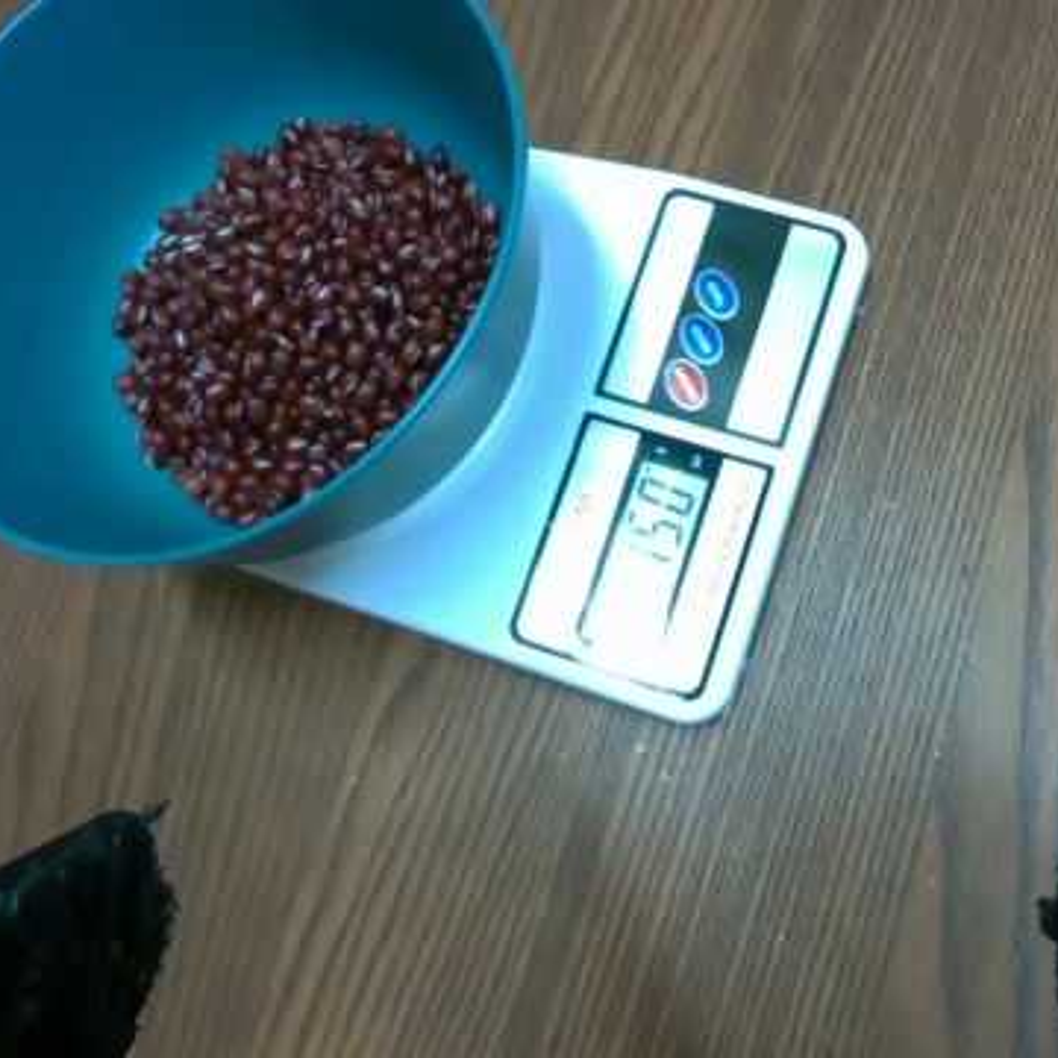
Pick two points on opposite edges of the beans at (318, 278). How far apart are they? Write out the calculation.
Physical span ≈ 12.0 cm
Endpoints: (145, 452), (444, 153)
Apparent span = √((444 - 145)² + (452 - 153)²) = 423 px
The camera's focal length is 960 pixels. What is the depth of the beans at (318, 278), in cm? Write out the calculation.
Depth = focal length × physical span / apparent span = 960 × 12.0 / 423 = 27.2 cm
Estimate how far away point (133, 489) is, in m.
0.260
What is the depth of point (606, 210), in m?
0.286
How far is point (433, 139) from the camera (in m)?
0.274
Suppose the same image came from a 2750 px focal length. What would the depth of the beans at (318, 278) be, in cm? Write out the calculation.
Depth = focal length × physical span / apparent span = 2750 × 12.0 / 423 = 78.0 cm
